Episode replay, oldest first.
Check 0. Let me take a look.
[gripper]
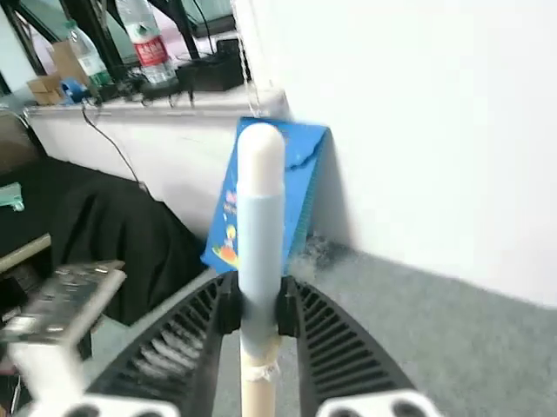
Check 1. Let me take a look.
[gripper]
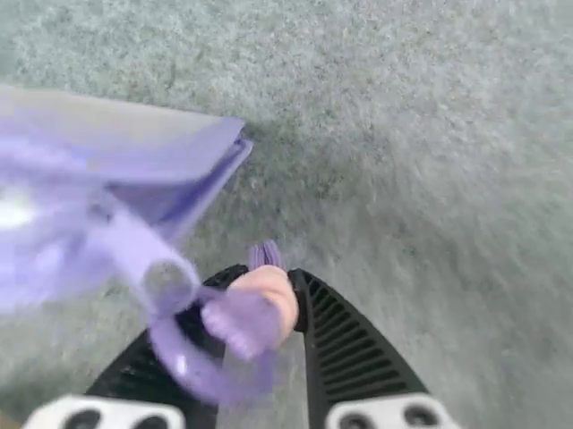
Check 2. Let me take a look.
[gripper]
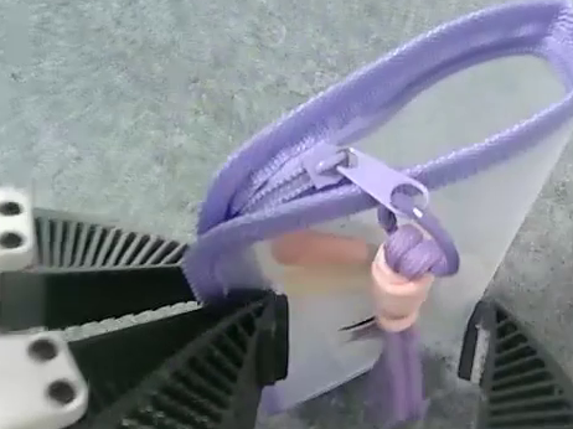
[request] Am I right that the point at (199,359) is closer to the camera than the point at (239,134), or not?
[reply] Yes.
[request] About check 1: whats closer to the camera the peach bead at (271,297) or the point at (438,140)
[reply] The peach bead at (271,297).
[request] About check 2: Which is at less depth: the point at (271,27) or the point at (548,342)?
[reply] The point at (548,342).
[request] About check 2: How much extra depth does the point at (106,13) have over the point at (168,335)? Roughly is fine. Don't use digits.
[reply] Three hundred thirty-four millimetres.
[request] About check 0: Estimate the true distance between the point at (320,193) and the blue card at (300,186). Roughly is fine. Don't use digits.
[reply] Eighty-eight millimetres.
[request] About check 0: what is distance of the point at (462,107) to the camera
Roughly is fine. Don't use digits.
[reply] Four hundred fourteen millimetres.
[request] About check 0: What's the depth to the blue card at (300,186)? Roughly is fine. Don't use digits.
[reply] Five hundred sixty-five millimetres.
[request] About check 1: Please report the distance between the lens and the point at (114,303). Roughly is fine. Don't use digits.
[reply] Two hundred fifty-three millimetres.
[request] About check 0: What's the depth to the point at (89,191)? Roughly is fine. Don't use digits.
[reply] Nine hundred thirty-four millimetres.
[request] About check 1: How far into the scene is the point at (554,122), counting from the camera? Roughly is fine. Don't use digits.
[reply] Two hundred seventy millimetres.
